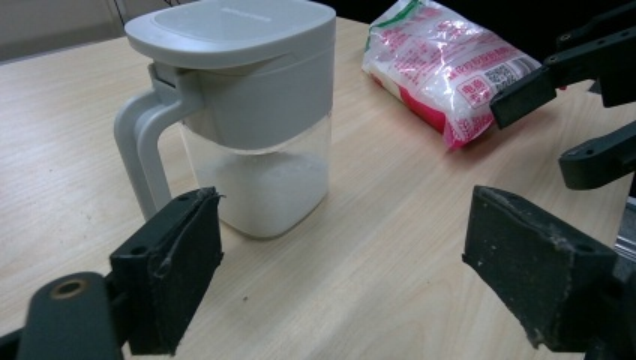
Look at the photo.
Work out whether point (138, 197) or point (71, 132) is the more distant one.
point (71, 132)
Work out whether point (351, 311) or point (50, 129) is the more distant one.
point (50, 129)
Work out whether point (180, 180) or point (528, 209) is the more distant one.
point (180, 180)
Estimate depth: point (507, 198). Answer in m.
0.082
